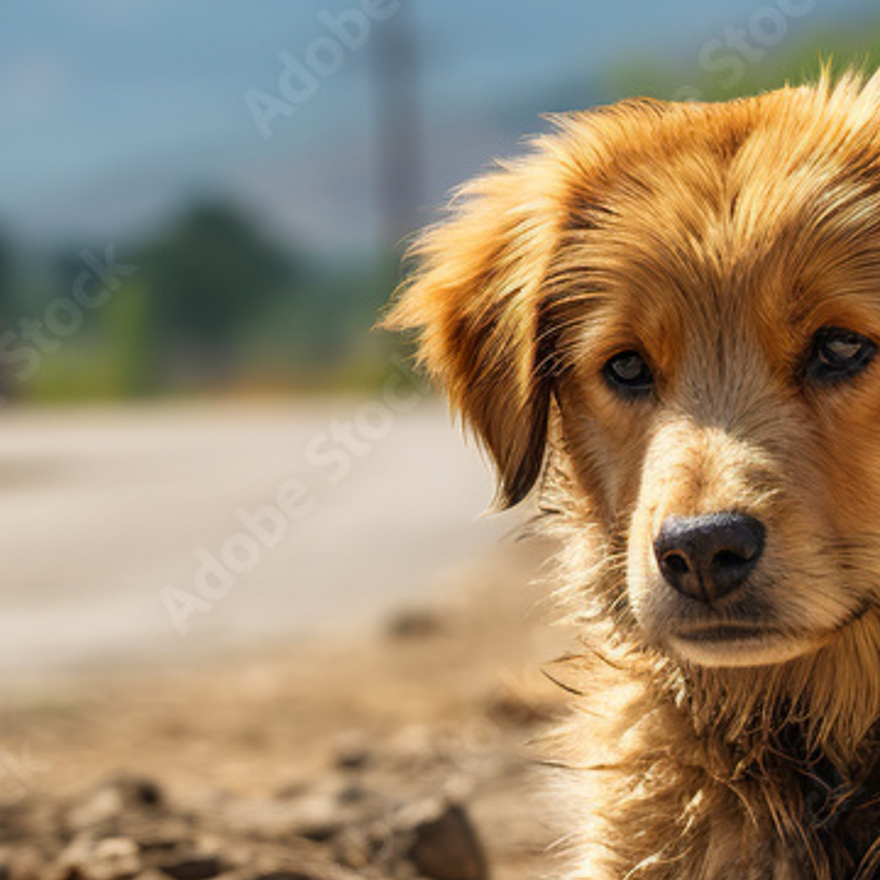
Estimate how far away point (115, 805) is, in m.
7.500
